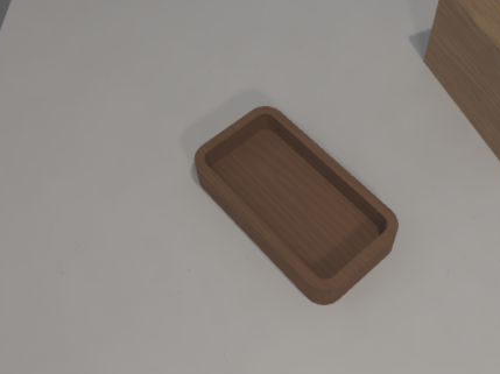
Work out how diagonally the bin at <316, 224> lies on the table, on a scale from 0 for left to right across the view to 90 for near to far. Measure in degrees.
50 deg
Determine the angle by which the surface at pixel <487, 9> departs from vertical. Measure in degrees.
90 deg
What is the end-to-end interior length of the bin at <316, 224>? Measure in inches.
5 inches
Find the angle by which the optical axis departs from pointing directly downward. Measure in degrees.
31 deg
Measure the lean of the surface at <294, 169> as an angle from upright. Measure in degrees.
90 deg
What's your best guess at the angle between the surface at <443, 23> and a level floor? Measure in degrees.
90 deg
